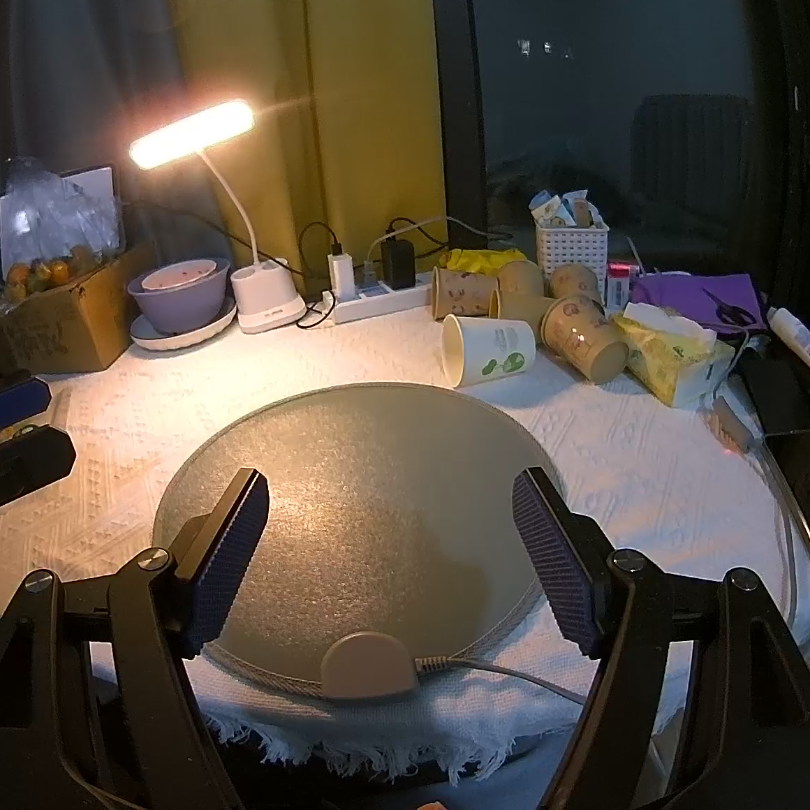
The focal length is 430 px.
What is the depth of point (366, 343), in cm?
54.7
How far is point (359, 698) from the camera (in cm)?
16.9
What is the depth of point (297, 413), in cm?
42.0
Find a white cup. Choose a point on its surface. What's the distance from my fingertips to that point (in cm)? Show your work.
Where the fingertips would meet: at (393, 478), depth: about 12.9 cm
White cup: at (479, 348), depth: about 40.7 cm
Ahead = object depth - fingertip depth = 40.7 - 12.9 = 27.8 cm
Right of the fingertips: about 8.4 cm
Down from the fingertips: about -4.7 cm
Straight-line distance = sqrt(ahead^2 + right^2 + down^2) = sqrt(27.8^2 + 8.4^2 + (-4.7)^2) = 29.4 cm
